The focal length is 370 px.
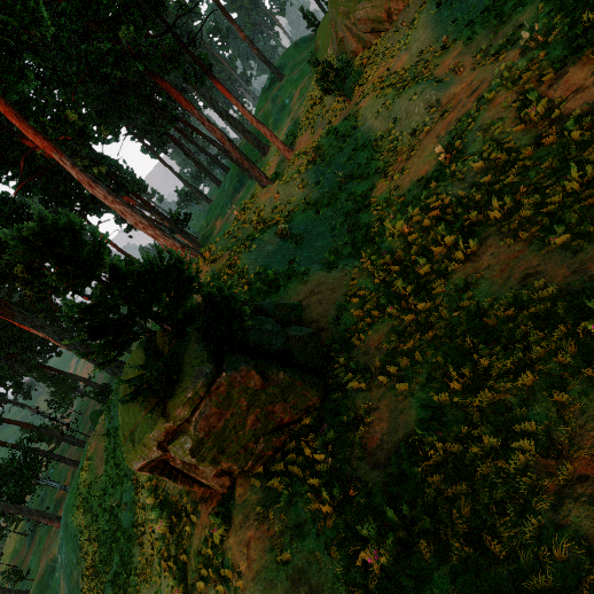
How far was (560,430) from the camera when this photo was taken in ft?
15.3

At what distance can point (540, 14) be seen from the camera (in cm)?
1270

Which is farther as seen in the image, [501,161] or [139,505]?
[139,505]

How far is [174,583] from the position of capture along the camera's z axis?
26.5 feet

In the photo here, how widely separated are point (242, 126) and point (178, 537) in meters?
46.2

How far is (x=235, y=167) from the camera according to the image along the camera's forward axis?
5340 cm

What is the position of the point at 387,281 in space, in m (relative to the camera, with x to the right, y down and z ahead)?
(2.45, -0.41, 9.87)

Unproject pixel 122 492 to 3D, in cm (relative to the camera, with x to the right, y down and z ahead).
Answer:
(-1108, 1244, 2319)

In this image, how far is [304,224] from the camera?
17110 mm

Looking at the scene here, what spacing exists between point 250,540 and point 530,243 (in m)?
7.77

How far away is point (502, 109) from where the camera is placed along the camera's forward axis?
10598 mm

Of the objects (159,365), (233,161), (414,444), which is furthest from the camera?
(233,161)

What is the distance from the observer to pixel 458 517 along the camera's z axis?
4.85 metres

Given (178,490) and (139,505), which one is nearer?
(178,490)

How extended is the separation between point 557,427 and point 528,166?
6.60 m

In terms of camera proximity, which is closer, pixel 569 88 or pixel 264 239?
pixel 569 88

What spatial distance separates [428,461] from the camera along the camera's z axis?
18.9ft

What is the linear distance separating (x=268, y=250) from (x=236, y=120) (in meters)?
36.0

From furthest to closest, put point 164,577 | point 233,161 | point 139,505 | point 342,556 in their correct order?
point 233,161
point 139,505
point 164,577
point 342,556

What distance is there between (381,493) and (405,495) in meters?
0.42

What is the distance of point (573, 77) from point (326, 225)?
31.6 ft

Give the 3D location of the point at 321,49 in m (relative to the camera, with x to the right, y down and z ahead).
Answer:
(2.57, -25.08, 38.17)

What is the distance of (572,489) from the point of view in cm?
421
